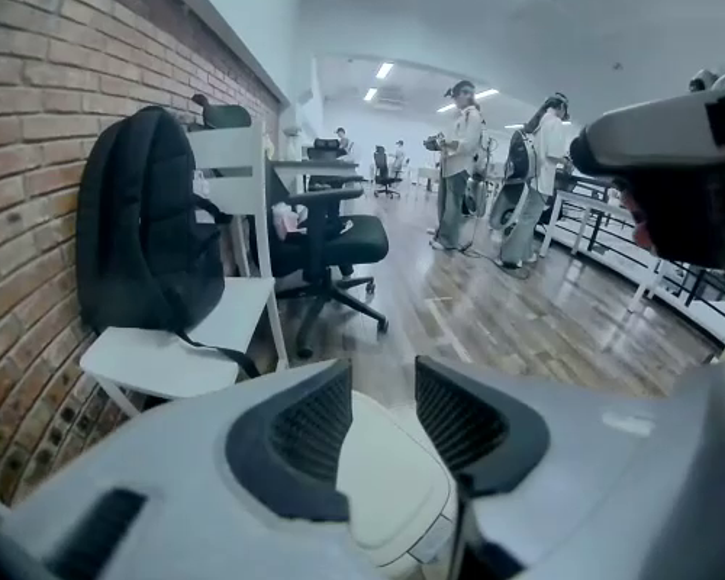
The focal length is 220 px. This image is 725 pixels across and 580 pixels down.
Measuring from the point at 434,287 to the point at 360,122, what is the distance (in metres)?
4.417

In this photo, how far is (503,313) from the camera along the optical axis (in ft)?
3.826

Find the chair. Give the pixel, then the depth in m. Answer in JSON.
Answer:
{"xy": [181, 351], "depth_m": 0.365}

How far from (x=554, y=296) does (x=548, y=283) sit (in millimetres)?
209

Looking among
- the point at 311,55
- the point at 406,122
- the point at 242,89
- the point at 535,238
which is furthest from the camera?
the point at 406,122

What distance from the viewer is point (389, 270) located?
1.592 metres

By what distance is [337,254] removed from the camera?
0.758m

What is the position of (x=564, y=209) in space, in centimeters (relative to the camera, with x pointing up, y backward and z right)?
(96.3, -208.6, 266.6)

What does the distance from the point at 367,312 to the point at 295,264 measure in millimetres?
404

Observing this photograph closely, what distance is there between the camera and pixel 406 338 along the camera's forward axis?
1028 mm

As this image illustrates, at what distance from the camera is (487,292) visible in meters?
1.370

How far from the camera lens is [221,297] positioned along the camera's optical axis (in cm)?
50.7

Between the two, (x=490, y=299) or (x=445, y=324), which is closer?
(x=445, y=324)

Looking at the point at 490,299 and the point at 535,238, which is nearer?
the point at 490,299

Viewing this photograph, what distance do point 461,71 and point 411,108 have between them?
211.7cm

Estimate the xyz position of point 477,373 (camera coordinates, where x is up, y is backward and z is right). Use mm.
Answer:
(-31, -73, 41)

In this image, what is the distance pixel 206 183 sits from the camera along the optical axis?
42.6cm

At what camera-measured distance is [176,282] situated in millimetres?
382
